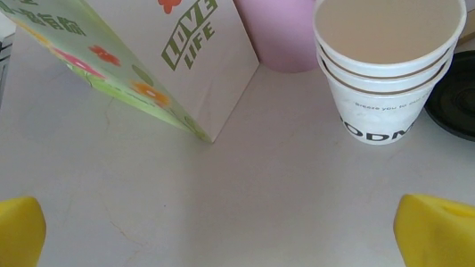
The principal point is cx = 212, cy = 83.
Give the 3D coordinates of the black lid relative to the camera origin, in centimetres, with the axis convention x forward, y right, z down.
(30.2, 21.8, 1.6)
Tell me the x, y, z offset in centimetres from the gripper's fingertips to the top cup, along camera axes x forward, y right, z down.
(13.0, 11.0, -7.6)
